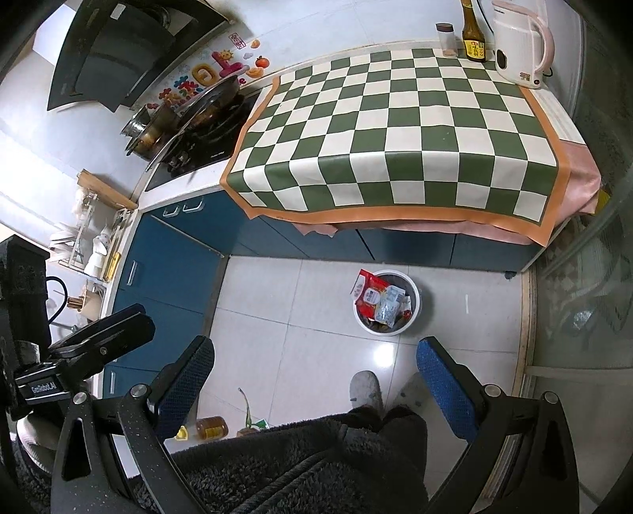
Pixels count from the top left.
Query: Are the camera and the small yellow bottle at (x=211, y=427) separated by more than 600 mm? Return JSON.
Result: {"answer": true}
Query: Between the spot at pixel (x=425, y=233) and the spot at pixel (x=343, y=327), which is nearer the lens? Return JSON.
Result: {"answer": "spot at pixel (x=425, y=233)"}
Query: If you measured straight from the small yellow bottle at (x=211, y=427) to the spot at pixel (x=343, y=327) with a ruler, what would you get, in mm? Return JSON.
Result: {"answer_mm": 1000}
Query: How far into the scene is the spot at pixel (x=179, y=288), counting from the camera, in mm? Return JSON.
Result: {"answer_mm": 1263}
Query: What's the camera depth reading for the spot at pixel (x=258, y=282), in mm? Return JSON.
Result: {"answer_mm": 1455}
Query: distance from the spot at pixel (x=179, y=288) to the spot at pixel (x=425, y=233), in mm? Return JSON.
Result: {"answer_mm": 1275}
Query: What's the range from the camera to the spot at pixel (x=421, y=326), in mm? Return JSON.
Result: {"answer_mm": 1008}
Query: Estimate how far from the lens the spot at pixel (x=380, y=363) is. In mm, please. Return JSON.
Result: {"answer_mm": 1020}
